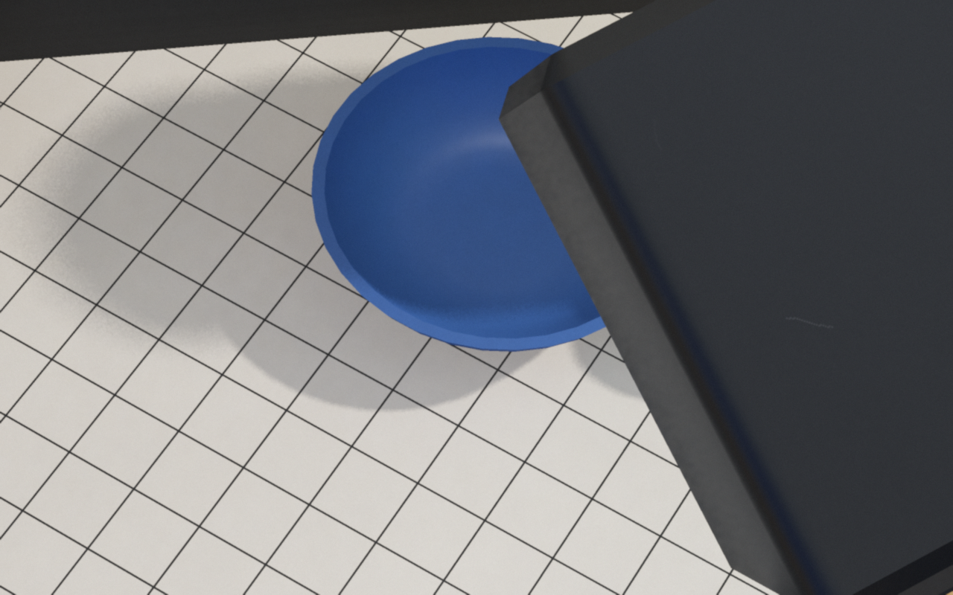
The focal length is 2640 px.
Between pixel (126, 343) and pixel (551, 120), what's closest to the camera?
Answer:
pixel (551, 120)
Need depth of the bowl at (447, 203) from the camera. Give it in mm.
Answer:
628
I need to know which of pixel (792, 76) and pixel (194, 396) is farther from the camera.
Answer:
pixel (194, 396)
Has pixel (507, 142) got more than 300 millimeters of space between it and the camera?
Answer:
Yes
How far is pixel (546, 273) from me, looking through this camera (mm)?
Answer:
619
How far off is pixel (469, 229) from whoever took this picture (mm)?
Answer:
625
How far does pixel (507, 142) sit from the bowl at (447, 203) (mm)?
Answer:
23
